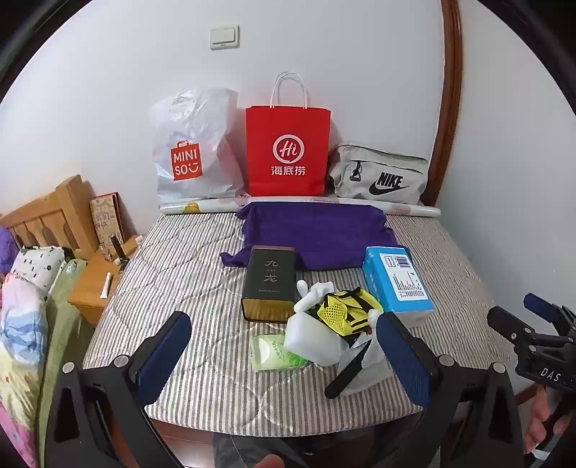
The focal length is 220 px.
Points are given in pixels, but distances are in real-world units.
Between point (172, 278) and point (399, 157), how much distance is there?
711 mm

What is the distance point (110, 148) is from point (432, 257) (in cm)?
110.5

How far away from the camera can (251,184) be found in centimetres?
63.2

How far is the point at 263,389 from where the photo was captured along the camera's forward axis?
0.845 ft

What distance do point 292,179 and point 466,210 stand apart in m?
0.65

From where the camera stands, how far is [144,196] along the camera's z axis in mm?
709

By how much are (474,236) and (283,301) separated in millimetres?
728

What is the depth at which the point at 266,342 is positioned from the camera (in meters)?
0.28

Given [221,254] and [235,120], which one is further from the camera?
[235,120]

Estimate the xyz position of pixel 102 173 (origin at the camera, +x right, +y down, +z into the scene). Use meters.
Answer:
(-0.722, -0.302, 0.612)

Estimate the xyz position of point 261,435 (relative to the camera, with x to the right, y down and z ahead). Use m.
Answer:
(-0.029, 0.238, 0.209)

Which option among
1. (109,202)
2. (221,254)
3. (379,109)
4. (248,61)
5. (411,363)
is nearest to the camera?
(411,363)

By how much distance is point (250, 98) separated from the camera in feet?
1.81

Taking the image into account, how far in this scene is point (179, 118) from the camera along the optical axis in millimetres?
449

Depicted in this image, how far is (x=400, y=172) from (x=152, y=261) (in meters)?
0.73

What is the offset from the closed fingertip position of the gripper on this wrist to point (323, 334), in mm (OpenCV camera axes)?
(53, 79, 149)

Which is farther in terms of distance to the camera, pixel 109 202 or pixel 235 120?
pixel 109 202

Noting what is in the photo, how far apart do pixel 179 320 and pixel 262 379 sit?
0.761 ft

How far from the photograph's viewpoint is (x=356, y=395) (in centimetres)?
25.0

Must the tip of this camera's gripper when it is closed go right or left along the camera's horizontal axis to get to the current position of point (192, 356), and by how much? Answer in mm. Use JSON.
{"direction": "left", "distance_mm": 139}

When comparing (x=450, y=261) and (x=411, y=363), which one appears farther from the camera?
(x=450, y=261)

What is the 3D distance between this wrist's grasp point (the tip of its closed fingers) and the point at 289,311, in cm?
20.1

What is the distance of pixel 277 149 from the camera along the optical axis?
1.837 feet

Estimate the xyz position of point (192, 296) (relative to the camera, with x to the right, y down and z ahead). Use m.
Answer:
(-0.169, 0.084, 0.376)

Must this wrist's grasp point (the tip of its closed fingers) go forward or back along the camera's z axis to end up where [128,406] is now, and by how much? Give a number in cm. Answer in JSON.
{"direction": "back", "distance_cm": 8.9}

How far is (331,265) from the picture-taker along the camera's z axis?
42.6 cm

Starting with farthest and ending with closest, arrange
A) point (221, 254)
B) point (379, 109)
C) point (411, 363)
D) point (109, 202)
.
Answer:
point (109, 202) > point (379, 109) > point (221, 254) > point (411, 363)
